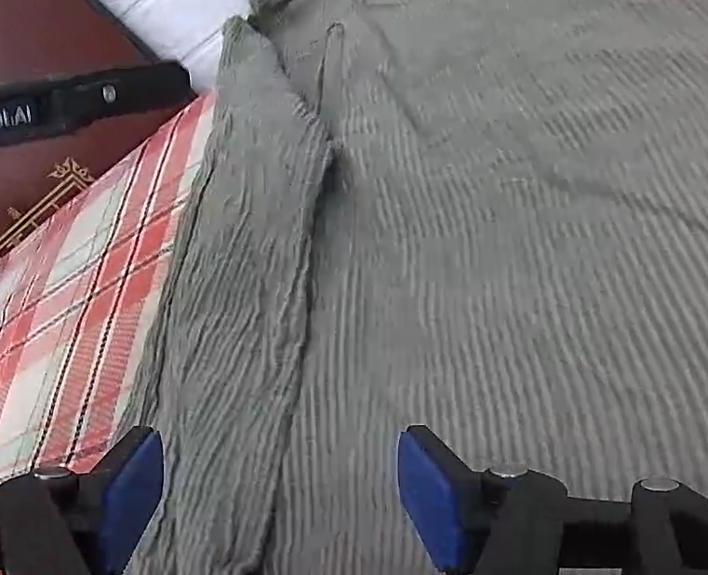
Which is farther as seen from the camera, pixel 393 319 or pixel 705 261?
pixel 393 319

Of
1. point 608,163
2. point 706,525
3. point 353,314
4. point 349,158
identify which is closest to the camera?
point 706,525

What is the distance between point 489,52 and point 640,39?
8.5 centimetres

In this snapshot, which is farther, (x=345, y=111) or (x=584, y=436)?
(x=345, y=111)

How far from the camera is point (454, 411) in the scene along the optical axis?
23.2 cm

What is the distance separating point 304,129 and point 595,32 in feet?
0.550

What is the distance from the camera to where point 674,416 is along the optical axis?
0.591 ft

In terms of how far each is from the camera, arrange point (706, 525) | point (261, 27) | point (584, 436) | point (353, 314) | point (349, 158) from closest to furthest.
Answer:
point (706, 525) → point (584, 436) → point (353, 314) → point (349, 158) → point (261, 27)

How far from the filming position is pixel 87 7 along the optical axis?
0.572 meters

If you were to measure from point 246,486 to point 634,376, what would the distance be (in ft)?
0.523

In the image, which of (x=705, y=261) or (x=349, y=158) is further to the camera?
(x=349, y=158)

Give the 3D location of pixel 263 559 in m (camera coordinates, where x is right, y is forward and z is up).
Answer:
(-0.033, 0.246, -0.105)

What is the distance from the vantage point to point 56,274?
0.613 meters

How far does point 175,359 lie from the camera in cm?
34.4

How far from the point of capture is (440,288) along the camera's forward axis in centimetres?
26.6

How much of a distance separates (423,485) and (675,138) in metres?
0.182

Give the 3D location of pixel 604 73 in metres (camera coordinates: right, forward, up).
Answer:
(0.109, 0.271, 0.090)

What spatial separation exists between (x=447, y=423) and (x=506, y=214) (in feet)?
0.282

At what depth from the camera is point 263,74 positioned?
0.453 metres

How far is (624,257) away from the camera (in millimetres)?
220

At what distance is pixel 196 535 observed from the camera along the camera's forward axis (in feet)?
0.880

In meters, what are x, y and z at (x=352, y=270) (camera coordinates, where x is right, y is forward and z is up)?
(-0.001, 0.306, 0.008)

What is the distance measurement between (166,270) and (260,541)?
0.825 ft
